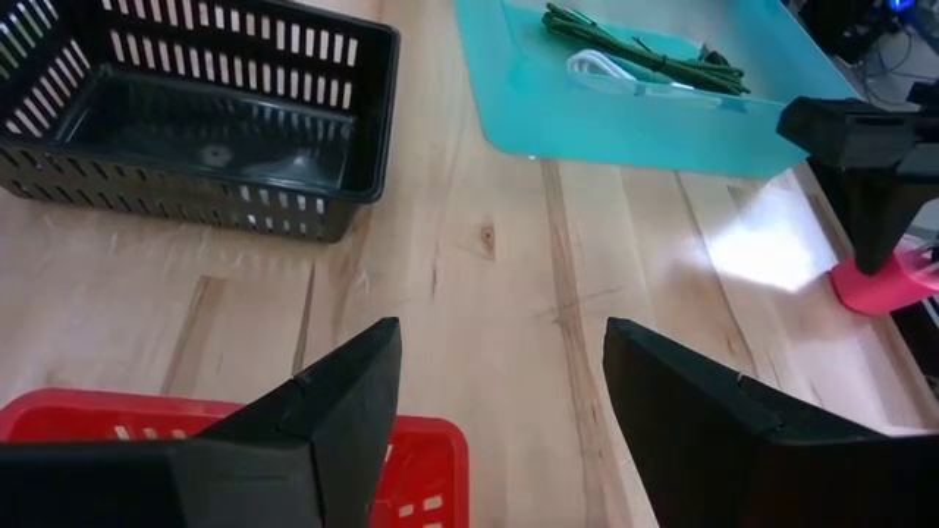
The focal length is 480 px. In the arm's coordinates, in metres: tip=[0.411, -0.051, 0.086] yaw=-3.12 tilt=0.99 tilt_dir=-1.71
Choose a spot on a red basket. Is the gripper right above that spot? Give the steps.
Red basket: pixel (56, 415)
Spot straight below the gripper: (432, 449)
Offset right in the picture: about -0.104 m
Offset up in the picture: about -0.012 m, after correcting for the viewing angle (in raw pixels, the point is above the landing spot)
Picture right, in the arm's axes = (cos(yaw), sin(yaw)) = (cos(-3.12), sin(-3.12)) = (-1.000, -0.022)
Picture up, in the arm's axes = (-sin(yaw), cos(yaw)) = (0.022, -1.000)
Move = offset right * picture right + offset up * picture up = -0.104 * (-1.000, -0.022) + (-0.012) * (0.022, -1.000) = (0.104, 0.014) m
Target = tip + move = (0.411, -0.051) + (0.104, 0.014) = (0.515, -0.037) m
Distance to move = sqrt(0.104^2 + 0.014^2) = 0.105 m
Lined up (within 0.02 m)? 0.105 >= 0.02, so no
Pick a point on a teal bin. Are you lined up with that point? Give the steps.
Teal bin: pixel (562, 115)
Spot straight below the gripper: (432, 449)
Offset right in the picture: about 0.061 m
Offset up in the picture: about 0.175 m
Picture right, in the arm's axes = (cos(yaw), sin(yaw)) = (cos(-3.12), sin(-3.12)) = (-1.000, -0.022)
Picture up, in the arm's axes = (-sin(yaw), cos(yaw)) = (0.022, -1.000)
Move = offset right * picture right + offset up * picture up = 0.061 * (-1.000, -0.022) + 0.175 * (0.022, -1.000) = (-0.057, -0.176) m
Target = tip + move = (0.411, -0.051) + (-0.057, -0.176) = (0.354, -0.227) m
Distance to move = sqrt((-0.057)^2 + (-0.176)^2) = 0.185 m
Lined up (within 0.02 m)? 0.185 >= 0.02, so no
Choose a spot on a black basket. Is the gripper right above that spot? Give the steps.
Black basket: pixel (197, 110)
Spot straight below the gripper: (432, 449)
Offset right in the picture: about -0.131 m
Offset up in the picture: about 0.154 m
Picture right, in the arm's axes = (cos(yaw), sin(yaw)) = (cos(-3.12), sin(-3.12)) = (-1.000, -0.022)
Picture up, in the arm's axes = (-sin(yaw), cos(yaw)) = (0.022, -1.000)
Move = offset right * picture right + offset up * picture up = -0.131 * (-1.000, -0.022) + 0.154 * (0.022, -1.000) = (0.134, -0.151) m
Target = tip + move = (0.411, -0.051) + (0.134, -0.151) = (0.545, -0.202) m
Distance to move = sqrt(0.134^2 + (-0.151)^2) = 0.202 m
Lined up (within 0.02 m)? 0.202 >= 0.02, so no
